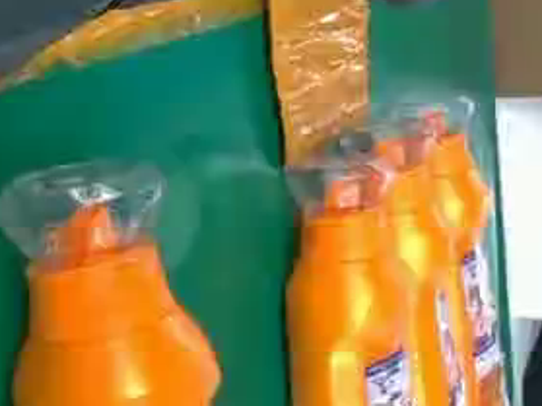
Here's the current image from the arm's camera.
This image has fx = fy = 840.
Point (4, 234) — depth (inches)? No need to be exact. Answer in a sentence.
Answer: The z-distance from the camera to point (4, 234) is 12 in.
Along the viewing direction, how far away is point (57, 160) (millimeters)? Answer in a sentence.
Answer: In camera coordinates, point (57, 160) has a depth of 330 mm.
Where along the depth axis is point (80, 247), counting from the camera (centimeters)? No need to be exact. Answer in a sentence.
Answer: Relative to the camera, point (80, 247) sits at a depth of 29 cm.
